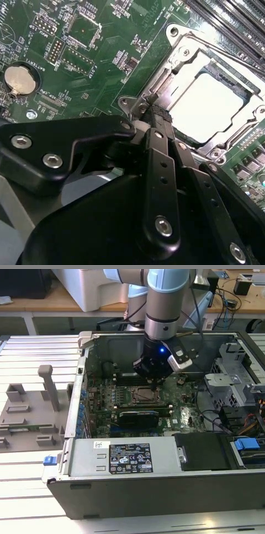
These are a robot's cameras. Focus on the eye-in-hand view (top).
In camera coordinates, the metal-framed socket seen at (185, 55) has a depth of 13.3 centimeters.
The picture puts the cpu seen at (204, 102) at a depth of 14.7 centimeters.
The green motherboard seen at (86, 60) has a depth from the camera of 14.4 centimeters.
